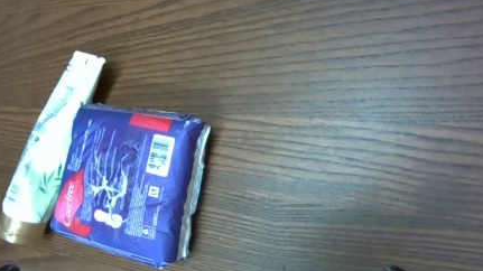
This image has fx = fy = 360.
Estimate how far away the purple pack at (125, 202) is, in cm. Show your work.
Real span ≈ 12.5 cm
Endpoints: (116, 253), (143, 110)
Apparent span = √((143 - 116)² + (253 - 110)²) = 146 px
Distance from the camera = focal length · real span / apparent span = 360 · 12.5 / 146 = 30.8 cm
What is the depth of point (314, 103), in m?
0.314
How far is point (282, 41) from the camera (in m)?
0.328
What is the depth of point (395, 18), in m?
0.296
